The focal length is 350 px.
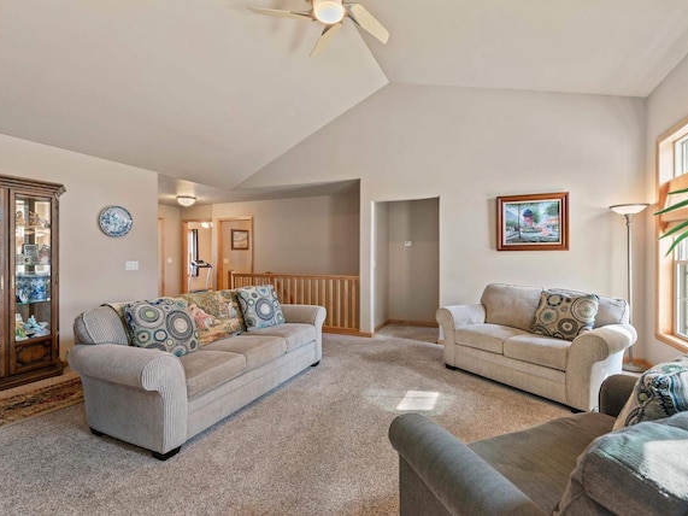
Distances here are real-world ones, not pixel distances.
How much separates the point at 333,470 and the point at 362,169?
12.9 feet

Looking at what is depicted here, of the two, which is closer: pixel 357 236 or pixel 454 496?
pixel 454 496

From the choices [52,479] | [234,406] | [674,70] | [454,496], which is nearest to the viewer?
[454,496]

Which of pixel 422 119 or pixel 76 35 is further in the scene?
pixel 422 119

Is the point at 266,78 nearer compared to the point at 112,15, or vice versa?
the point at 112,15

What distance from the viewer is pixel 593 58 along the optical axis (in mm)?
3111

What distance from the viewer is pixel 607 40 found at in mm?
2820

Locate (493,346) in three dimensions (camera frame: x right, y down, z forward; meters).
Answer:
(1.38, 0.81, 3.14)

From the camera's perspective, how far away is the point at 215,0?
9.33 feet

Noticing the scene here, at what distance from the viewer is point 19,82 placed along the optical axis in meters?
2.99

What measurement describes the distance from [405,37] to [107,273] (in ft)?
14.2

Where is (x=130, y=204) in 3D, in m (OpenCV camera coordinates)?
(-2.75, -0.69, 4.62)

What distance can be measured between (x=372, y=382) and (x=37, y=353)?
3.30 metres

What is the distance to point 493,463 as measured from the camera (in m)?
1.23

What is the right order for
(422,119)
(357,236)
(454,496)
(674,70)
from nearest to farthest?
(454,496) < (674,70) < (422,119) < (357,236)

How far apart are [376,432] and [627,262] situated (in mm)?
3336

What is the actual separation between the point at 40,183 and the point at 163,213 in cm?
422

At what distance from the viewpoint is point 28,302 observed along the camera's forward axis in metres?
3.59

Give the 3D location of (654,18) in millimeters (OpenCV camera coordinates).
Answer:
(2345, -1804, 2519)

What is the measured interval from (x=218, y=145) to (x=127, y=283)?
7.08ft

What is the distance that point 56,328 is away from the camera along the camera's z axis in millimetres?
3703

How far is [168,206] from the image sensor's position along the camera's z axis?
25.5ft

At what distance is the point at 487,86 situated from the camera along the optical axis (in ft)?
13.7
